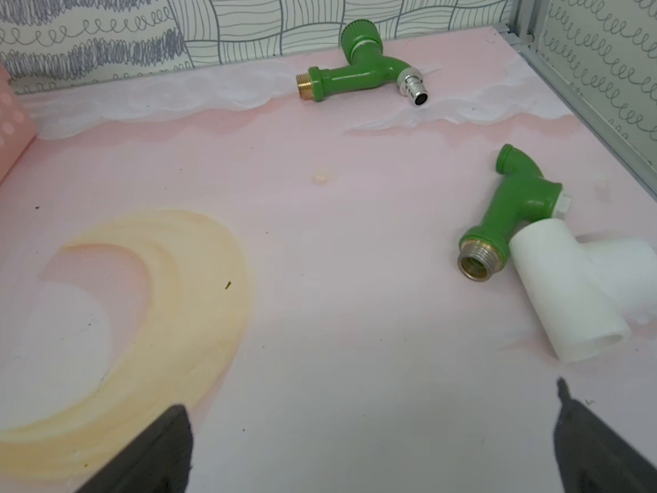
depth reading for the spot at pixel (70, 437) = 20.8 centimetres
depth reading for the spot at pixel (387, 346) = 21.1 centimetres
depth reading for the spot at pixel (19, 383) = 22.9 centimetres
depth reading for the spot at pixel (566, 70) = 37.5 centimetres
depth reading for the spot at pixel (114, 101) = 39.4 centimetres
